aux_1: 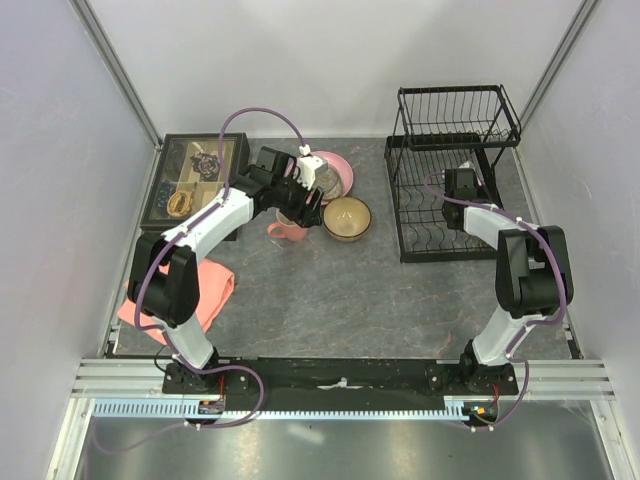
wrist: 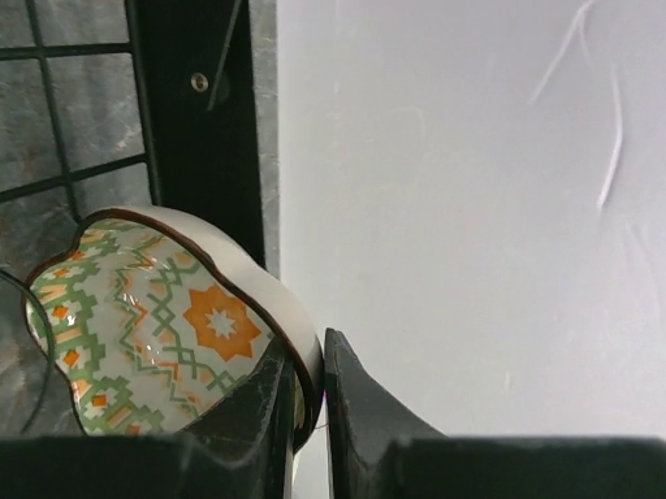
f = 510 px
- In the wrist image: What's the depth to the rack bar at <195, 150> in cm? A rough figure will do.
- 16 cm
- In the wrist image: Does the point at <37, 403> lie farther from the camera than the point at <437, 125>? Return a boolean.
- false
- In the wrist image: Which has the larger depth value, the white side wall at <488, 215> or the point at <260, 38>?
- the white side wall at <488, 215>
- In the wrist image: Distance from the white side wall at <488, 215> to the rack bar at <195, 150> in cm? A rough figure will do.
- 19 cm
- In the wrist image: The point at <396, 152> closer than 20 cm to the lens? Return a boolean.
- false
